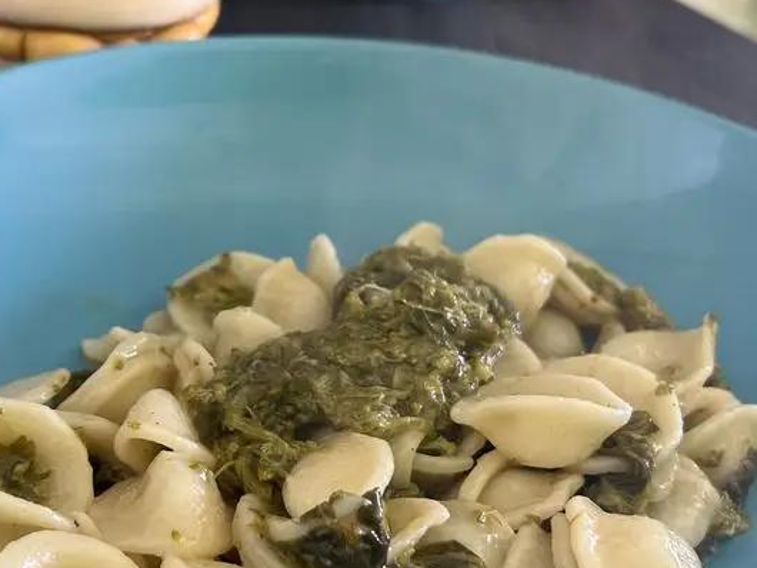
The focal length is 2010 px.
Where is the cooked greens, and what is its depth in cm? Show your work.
Position in the image: (356, 366)
Edges: (209, 445), (494, 291)
Span in pixels = sqrt((494 - 209)^2 + (445 - 291)^2) = 324 px
Physical span: about 4.1 cm
Depth = focal length * physical span / span in pixels = 2010 * 4.1 / 324 = 25.4 cm
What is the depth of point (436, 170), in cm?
31.2
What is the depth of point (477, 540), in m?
0.24
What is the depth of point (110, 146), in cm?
30.4
